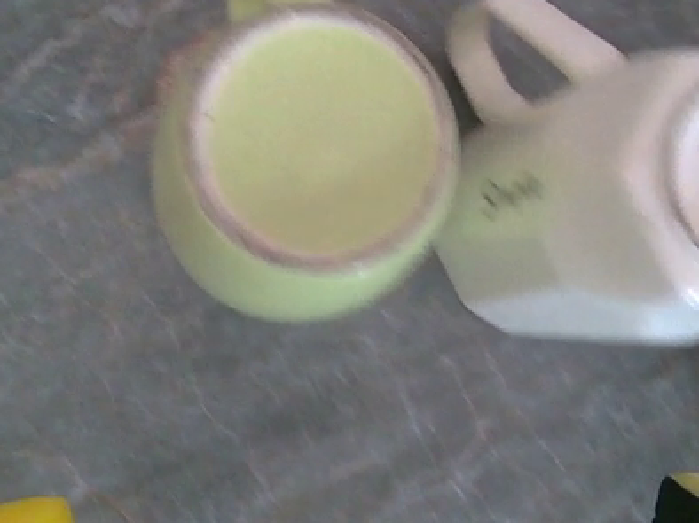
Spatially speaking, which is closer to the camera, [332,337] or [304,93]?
[304,93]

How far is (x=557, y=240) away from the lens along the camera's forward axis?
6.77 inches

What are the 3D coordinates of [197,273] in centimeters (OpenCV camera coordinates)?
(-3.9, 0.3, 18.2)

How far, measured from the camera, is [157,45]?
9.49 inches

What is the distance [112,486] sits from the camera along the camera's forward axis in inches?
9.15

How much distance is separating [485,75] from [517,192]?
7.4cm

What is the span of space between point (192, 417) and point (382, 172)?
0.13 meters

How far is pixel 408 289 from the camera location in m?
0.25

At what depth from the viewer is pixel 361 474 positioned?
247mm

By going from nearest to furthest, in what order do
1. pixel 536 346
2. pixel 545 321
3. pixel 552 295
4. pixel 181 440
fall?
pixel 552 295 < pixel 545 321 < pixel 181 440 < pixel 536 346

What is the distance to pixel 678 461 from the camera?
0.879 feet

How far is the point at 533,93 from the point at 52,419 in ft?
0.68

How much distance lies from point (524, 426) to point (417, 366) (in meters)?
0.05

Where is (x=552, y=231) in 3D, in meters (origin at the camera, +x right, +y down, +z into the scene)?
(0.050, -0.008, 0.172)

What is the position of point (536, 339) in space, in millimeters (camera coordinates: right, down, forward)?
(70, 29, 260)

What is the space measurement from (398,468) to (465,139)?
121 mm

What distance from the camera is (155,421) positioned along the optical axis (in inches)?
9.27

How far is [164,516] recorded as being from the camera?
23.5cm

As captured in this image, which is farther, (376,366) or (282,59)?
(376,366)

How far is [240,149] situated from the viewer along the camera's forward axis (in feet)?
0.47

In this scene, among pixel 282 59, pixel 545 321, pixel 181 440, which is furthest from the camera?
pixel 181 440

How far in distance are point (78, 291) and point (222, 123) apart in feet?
0.39

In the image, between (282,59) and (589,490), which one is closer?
(282,59)
